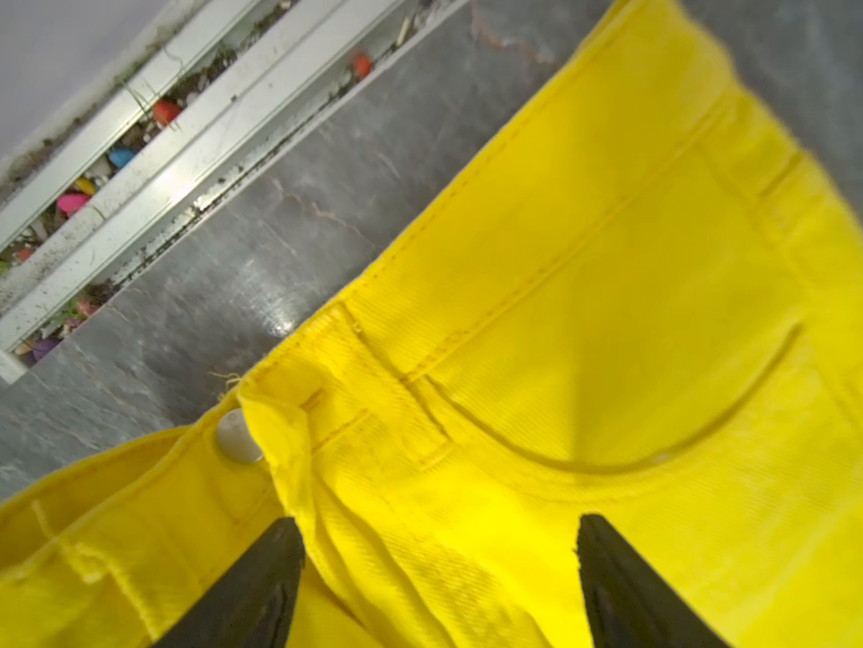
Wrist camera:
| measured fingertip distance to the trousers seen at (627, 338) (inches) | 3.1 |
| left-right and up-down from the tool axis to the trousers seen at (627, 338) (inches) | right by 2.3 / up by 1.4 |
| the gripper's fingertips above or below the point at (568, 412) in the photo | below |
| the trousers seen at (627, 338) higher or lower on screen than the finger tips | higher |
